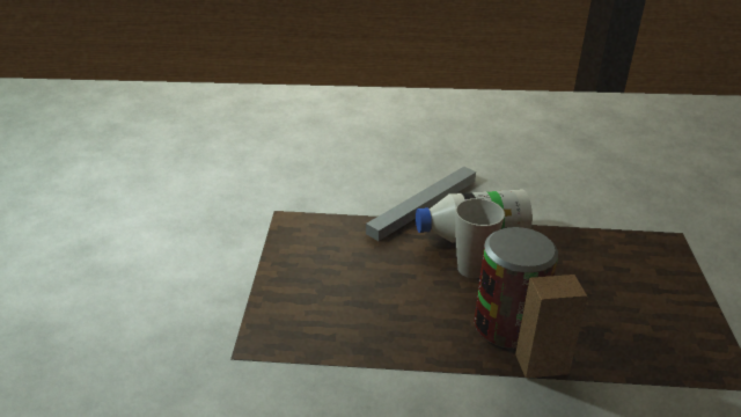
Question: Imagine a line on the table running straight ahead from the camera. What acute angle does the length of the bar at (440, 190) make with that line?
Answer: 42°.

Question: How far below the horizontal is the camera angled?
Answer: 34°.

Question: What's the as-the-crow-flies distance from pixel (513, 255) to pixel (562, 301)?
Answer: 6.9 cm.

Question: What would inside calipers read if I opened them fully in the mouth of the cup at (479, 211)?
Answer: 5.3 cm.

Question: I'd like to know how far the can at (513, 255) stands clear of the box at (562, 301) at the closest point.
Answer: 0.5 cm.

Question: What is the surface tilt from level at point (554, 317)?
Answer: 90°.

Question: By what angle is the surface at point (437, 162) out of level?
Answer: 0°.

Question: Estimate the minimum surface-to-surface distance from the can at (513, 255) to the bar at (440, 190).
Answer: 17.0 cm.

